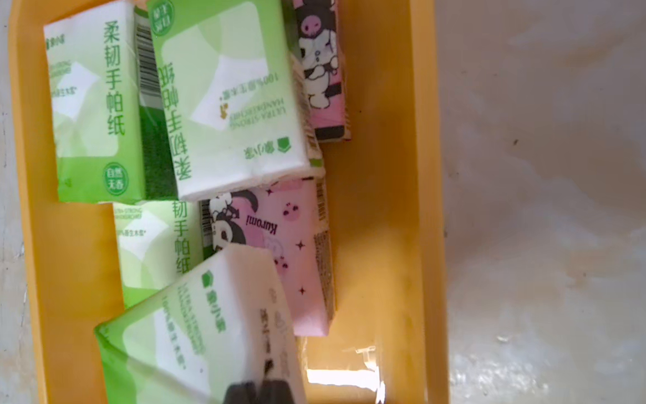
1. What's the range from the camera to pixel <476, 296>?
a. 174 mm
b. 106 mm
a.
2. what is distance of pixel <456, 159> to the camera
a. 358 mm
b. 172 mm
b.
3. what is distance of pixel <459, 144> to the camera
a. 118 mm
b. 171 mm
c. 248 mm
b.
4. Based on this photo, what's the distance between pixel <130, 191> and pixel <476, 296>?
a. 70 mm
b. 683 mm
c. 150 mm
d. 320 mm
c.
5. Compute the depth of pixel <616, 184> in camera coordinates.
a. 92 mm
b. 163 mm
b.
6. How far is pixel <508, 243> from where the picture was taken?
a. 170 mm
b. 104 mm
a.
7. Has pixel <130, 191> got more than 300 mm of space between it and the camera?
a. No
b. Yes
a.
